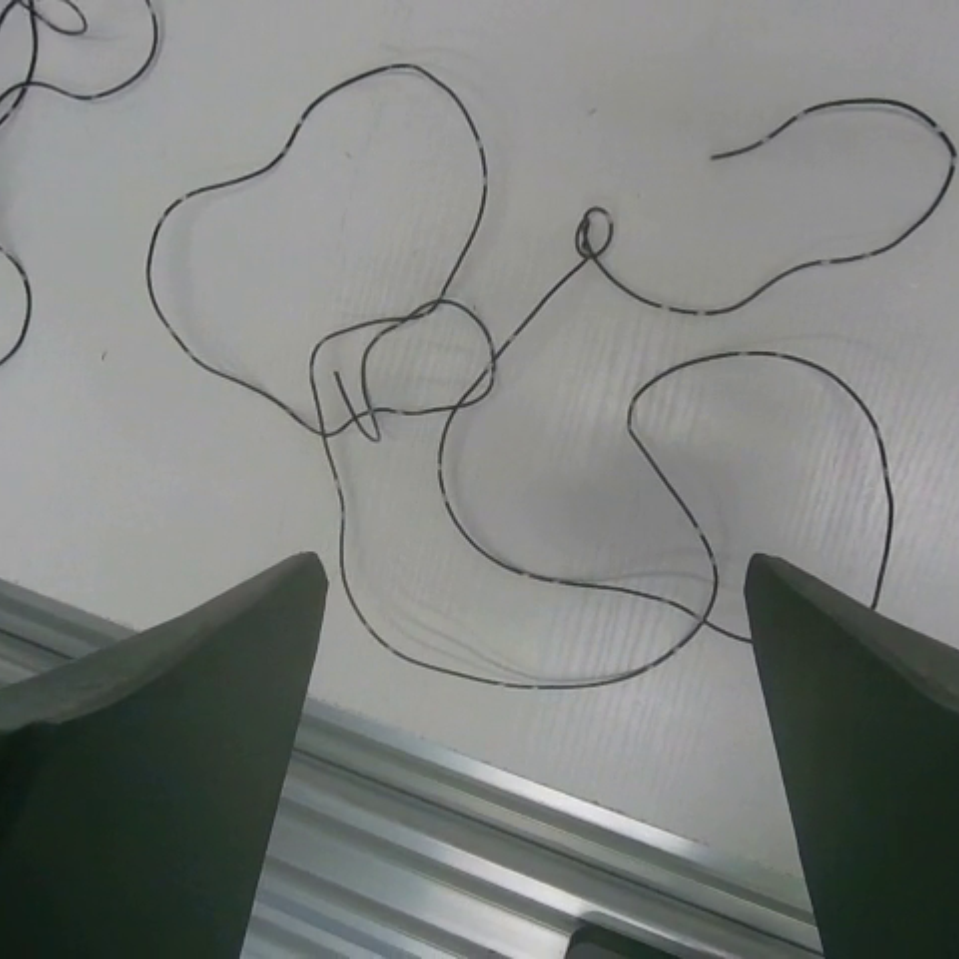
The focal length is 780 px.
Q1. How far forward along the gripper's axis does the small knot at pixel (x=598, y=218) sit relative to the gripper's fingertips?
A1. 19.5 cm.

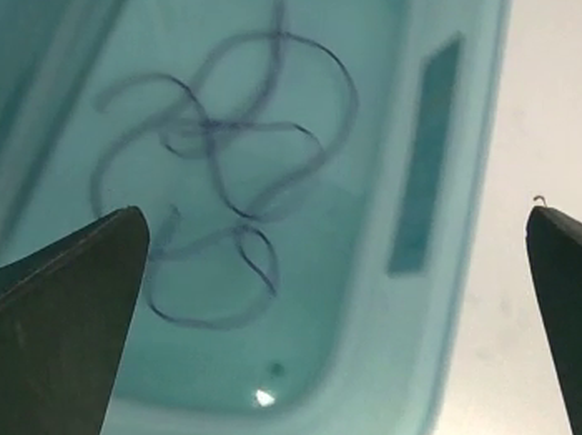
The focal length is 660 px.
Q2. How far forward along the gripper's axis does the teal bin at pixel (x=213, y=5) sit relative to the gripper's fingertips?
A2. 23.2 cm.

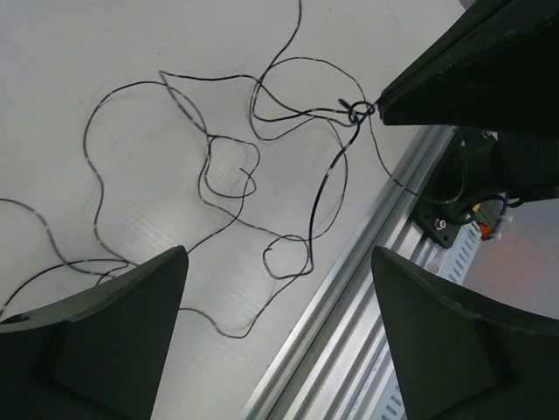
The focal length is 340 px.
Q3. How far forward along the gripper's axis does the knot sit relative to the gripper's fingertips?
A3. 26.1 cm.

